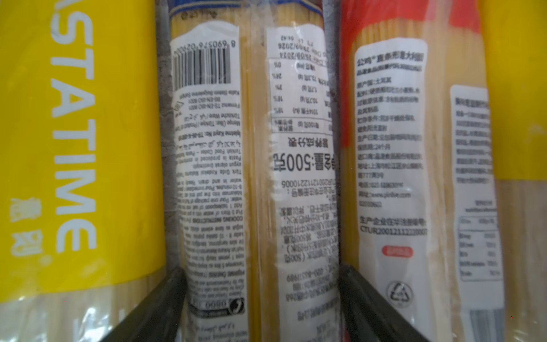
To move toward the blue-ended bag seen at x=254, y=148, should the gripper go up or down in the image?
Up.
Hey, how would you shift the yellow PASTATIME bag seen at x=74, y=148 so it ends up where the red-ended bag seen at x=393, y=154 is? Use the camera's left/right, up/down and forward/back.
Right 14.6 centimetres, down 0.2 centimetres, forward 1.1 centimetres.
The blue-ended bag seen at x=254, y=148 is where the yellow PASTATIME bag seen at x=74, y=148 has to end up. Which way does it move, left or right?
Right.
